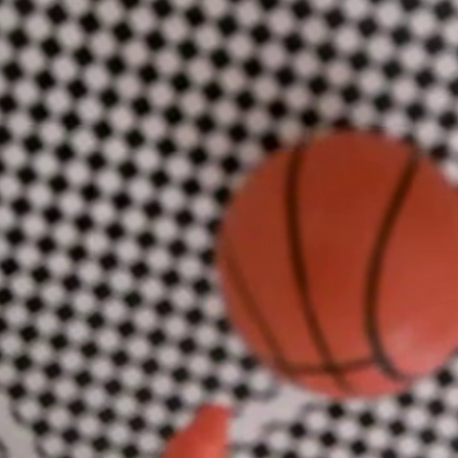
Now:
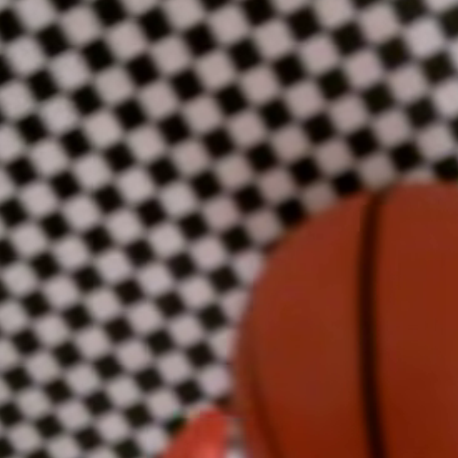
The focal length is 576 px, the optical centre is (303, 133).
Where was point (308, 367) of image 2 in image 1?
[262, 235]
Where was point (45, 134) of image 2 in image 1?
[81, 123]
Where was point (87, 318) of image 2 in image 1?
[115, 263]
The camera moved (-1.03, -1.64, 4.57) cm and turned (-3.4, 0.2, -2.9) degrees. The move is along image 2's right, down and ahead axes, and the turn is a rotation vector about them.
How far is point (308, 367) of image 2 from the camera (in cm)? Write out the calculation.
Match in image 1: (262, 235)
Lens distortion: small
Without the rotation = (262, 235) rotated by (3.4, -0.2, 2.9) degrees = (256, 198)
Shift in y = 198 − 367 = -169 px
Pixels from centre = 198 − 133 = 65 px
Depth = (focal length × move down − pixels from centre × move ahead) / shift = (576 × (-1.64) − 65 × 4.57) / (-169) = (-944.64 − 297.05) / (-169) = -1241.69 / (-169) = 7.3 cm
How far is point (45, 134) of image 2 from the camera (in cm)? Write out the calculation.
Match in image 1: (81, 123)
Lens distortion: small
Without the rotation = (81, 123) rotated by (3.4, -0.2, 2.9) degrees = (80, 77)
Shift in y = 77 − 134 = -57 px
Pixels from centre = 77 − 133 = -56 px
Depth = (focal length × move down − pixels from centre × move ahead) / shift = (576 × (-1.64) − (-56) × 4.57) / (-57) = (-944.64 − (-255.92)) / (-57) = -688.72 / (-57) = 12.1 cm
